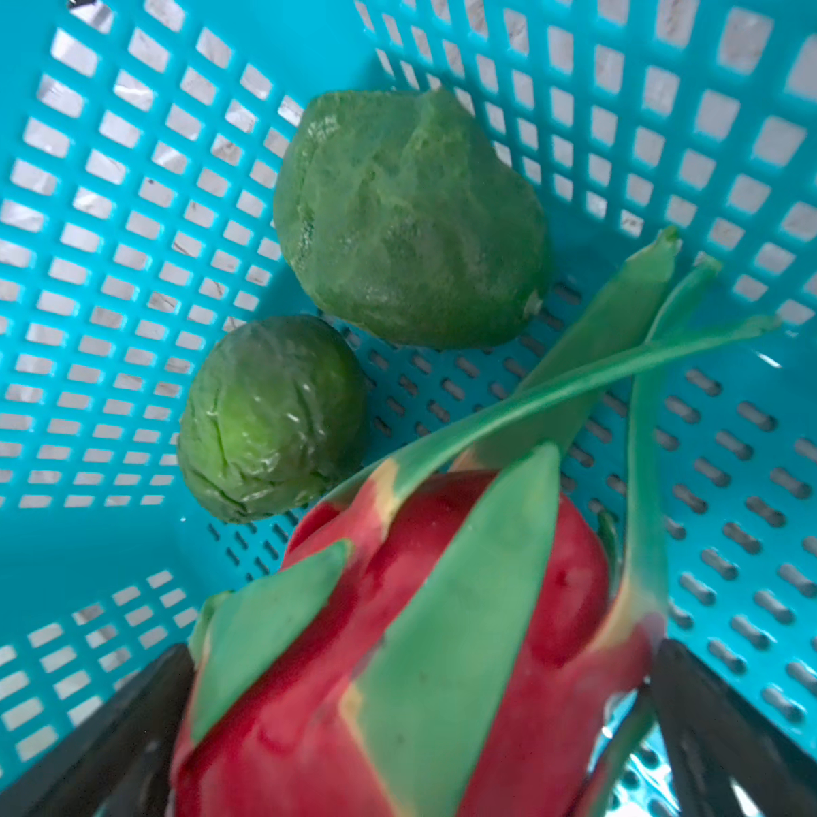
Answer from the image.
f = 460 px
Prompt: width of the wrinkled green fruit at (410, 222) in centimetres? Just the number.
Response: 7.0

